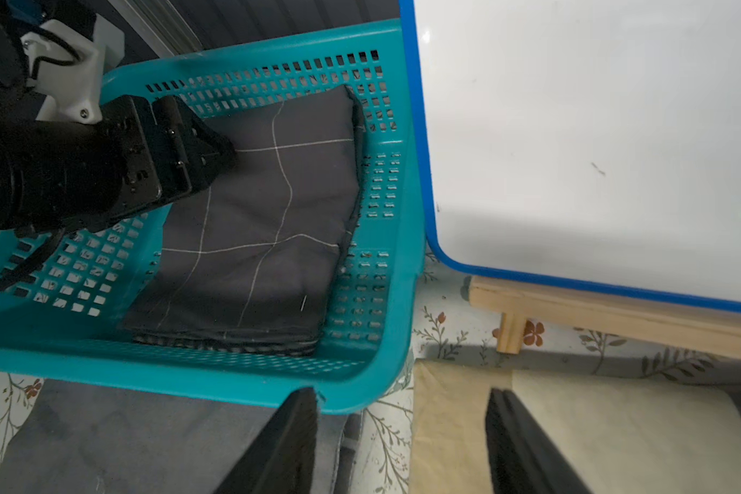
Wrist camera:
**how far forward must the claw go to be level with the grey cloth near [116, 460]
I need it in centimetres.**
8.8 centimetres in the pointing direction.

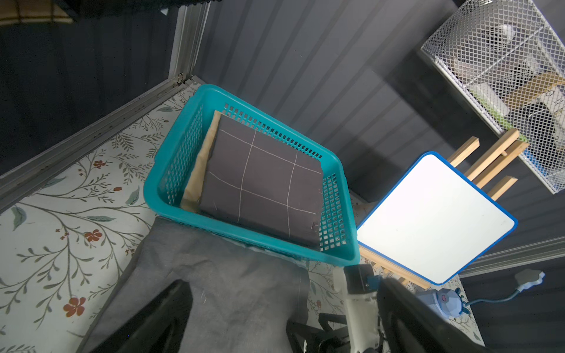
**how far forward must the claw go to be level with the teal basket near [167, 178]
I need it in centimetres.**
17.0 centimetres in the pointing direction.

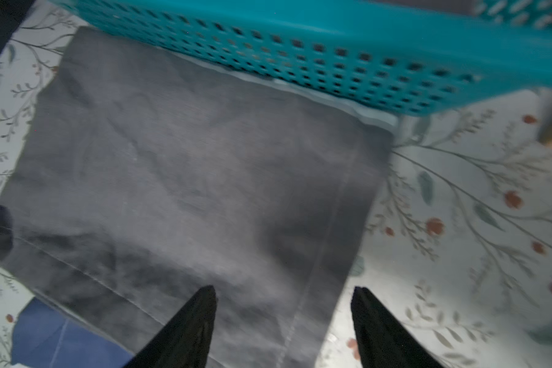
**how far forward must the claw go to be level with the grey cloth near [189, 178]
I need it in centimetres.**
6.5 centimetres in the pointing direction.

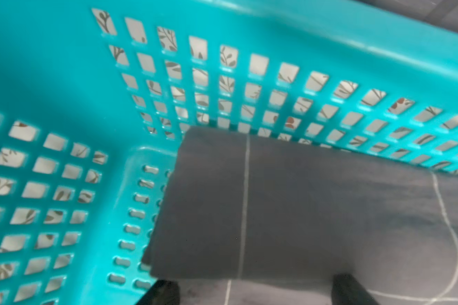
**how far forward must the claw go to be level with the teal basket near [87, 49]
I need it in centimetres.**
2.9 centimetres in the pointing direction.

